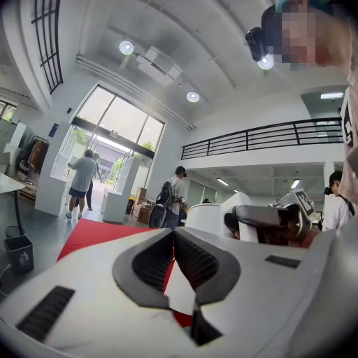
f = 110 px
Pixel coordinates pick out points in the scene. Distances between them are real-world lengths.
[request] How far is it from pixel <112, 182> over to pixel <87, 225>? Reply in plain English.
[reply] It's about 393 centimetres.
[request] How far is it from pixel <178, 92> over to pixel <144, 106>? Reply in plain English.
[reply] It's about 184 centimetres.
[request] How far is it from pixel <122, 124> over to pixel <257, 131>? Reply in plain English.
[reply] It's about 519 centimetres.
[request] Range to pixel <112, 182>? Reply in plain English.
[reply] About 386 centimetres from the camera.
[request] which one closer to camera, pixel <178, 92> or pixel <201, 193>? Reply in plain English.
[reply] Pixel <178, 92>.
[request] Camera-to-pixel <87, 225> range? Reply in plain English.
[reply] Maybe 56 centimetres.
